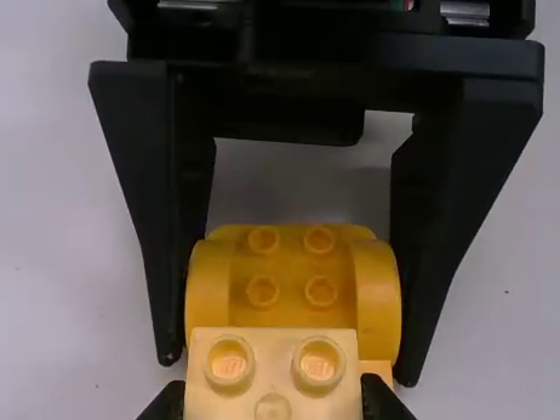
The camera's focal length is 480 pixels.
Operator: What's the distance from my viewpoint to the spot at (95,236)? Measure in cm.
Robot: About 17 cm from the camera.
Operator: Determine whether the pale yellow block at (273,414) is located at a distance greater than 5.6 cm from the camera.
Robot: yep
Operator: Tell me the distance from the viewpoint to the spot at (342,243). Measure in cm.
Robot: Somewhere near 14 cm.
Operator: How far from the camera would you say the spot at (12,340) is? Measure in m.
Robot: Looks like 0.15 m.
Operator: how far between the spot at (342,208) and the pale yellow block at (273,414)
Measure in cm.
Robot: Estimated: 10 cm.
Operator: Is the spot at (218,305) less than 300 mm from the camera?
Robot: yep
